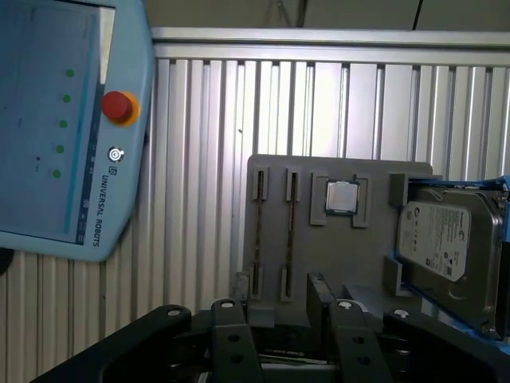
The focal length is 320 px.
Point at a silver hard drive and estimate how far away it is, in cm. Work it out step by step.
Location: (446, 238)
Endpoints: (450, 314), (454, 188)
Apparent span = sqrt((454 - 450)^2 + (314 - 188)^2) = 126 px
Real span: about 9.9 cm
Depth = focal length * real span / apparent span = 320 * 9.9 / 126 = 25.1 cm
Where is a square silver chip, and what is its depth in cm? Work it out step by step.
Location: (342, 196)
Endpoints: (340, 214), (343, 181)
Apparent span = sqrt((343 - 340)^2 + (214 - 181)^2) = 33 px
Real span: about 3.6 cm
Depth = focal length * real span / apparent span = 320 * 3.6 / 33 = 34.9 cm
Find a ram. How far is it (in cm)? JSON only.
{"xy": [290, 231], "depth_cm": 35.2}
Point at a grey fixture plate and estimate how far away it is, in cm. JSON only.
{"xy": [358, 255], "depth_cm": 35.3}
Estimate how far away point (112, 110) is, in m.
0.313
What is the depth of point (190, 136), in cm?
36.2
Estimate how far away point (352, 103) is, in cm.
35.3
